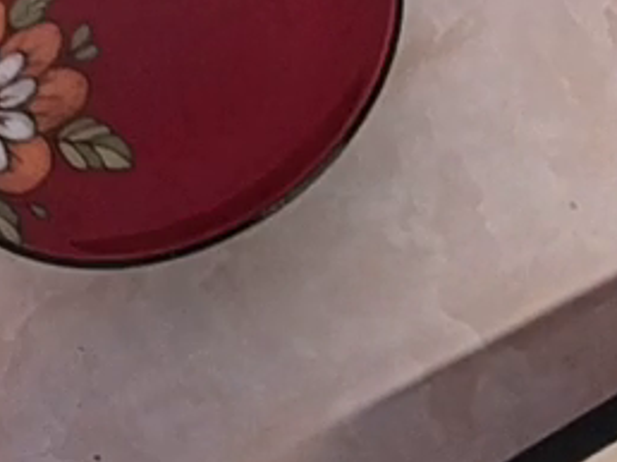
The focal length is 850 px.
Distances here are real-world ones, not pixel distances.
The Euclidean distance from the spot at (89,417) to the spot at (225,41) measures 4.5 inches.
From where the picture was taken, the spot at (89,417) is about 8.9 inches away.
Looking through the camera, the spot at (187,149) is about 9.4 inches away.
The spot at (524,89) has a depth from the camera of 9.5 inches.
